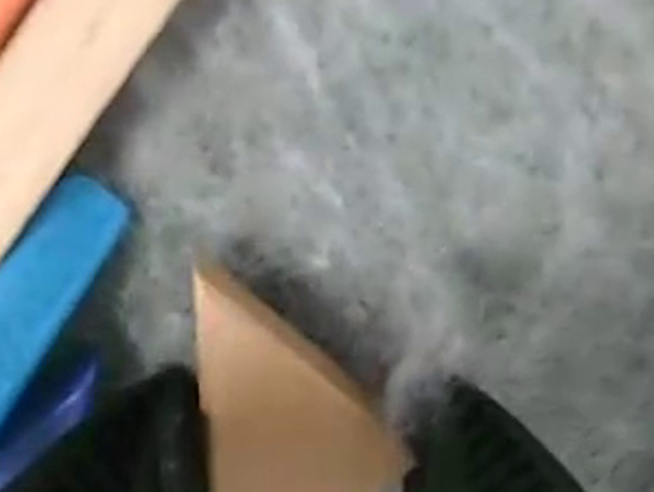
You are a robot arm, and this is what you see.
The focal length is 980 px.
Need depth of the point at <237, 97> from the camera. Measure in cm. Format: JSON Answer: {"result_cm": 10.6}
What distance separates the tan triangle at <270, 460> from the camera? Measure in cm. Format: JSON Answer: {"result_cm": 11.4}
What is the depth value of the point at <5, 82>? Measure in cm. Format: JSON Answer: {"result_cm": 9.7}
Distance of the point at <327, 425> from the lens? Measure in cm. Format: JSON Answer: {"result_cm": 11.3}
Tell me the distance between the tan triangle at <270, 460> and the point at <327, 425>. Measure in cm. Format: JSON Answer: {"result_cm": 0.8}
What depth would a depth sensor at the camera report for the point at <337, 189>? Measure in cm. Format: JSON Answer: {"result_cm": 11.1}
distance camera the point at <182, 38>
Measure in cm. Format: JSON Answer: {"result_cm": 10.4}
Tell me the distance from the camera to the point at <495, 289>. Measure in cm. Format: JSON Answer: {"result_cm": 11.7}
